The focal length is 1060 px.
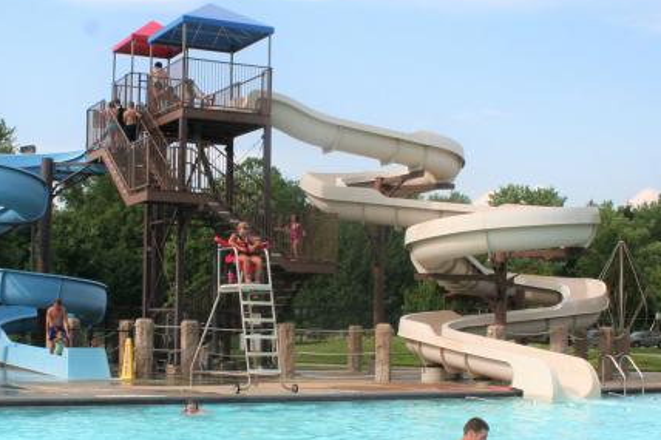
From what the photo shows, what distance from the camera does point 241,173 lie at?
3374 centimetres

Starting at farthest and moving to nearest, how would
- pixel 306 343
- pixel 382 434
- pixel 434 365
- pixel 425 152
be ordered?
pixel 306 343 > pixel 425 152 > pixel 434 365 > pixel 382 434

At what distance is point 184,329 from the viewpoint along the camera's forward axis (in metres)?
21.1

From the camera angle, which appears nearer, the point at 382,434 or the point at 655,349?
the point at 382,434

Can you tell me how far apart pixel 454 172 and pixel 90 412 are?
15499 mm

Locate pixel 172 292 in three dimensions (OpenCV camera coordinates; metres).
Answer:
(-4.52, 2.07, 29.98)

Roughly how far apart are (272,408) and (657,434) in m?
5.76

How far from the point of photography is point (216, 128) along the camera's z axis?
2490cm

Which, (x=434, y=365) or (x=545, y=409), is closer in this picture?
(x=545, y=409)

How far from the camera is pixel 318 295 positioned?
6763 centimetres

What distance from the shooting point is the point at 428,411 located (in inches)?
681

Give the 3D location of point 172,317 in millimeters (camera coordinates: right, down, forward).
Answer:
(-3789, 2326, 25109)

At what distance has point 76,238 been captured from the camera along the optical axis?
151ft

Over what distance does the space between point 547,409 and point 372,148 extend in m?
10.8

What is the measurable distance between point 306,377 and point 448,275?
4.41m

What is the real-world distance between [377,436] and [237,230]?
7.79 m

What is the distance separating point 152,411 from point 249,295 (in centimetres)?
617

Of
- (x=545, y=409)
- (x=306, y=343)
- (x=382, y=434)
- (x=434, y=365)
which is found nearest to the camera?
(x=382, y=434)

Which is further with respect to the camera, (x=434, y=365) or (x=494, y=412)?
(x=434, y=365)

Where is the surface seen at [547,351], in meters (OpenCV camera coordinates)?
(4.27, 2.60, 21.23)

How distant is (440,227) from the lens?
23.0 m

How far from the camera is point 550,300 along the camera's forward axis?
26.8 m

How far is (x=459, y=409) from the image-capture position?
1759cm
